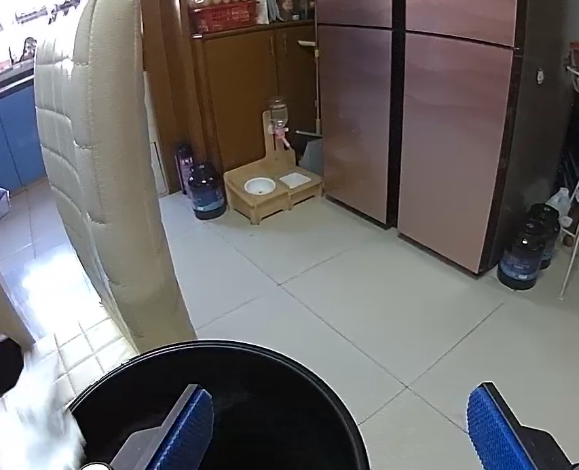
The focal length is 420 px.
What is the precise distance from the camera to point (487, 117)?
3.491 ft

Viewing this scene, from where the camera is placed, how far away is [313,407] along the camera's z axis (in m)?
0.258

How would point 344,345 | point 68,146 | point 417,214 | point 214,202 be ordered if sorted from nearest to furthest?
point 68,146, point 344,345, point 417,214, point 214,202

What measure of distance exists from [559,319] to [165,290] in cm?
124.3

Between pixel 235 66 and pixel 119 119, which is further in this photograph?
pixel 235 66

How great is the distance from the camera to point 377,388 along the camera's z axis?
3.315ft

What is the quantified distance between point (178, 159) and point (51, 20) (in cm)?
208.0

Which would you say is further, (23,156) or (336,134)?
(23,156)

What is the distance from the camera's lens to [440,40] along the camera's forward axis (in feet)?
3.539

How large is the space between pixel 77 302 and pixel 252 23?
133.8 centimetres

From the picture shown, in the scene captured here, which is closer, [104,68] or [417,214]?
[104,68]

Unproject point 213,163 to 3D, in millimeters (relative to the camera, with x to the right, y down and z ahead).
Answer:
(-345, -328, 1864)

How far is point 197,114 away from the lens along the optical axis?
5.827ft

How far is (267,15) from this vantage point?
65.49 inches

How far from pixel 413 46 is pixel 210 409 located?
4.253 ft

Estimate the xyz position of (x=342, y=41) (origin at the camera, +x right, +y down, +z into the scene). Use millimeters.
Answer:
(172, -708, 1398)

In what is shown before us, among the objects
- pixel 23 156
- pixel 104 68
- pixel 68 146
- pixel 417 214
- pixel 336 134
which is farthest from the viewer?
pixel 23 156

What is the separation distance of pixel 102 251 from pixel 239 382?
0.535ft

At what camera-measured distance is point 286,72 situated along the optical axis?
181.4cm

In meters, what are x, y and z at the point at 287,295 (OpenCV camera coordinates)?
(-0.007, 0.196, 1.363)

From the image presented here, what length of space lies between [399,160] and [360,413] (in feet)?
2.877

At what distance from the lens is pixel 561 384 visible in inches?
35.86

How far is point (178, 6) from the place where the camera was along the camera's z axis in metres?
1.535
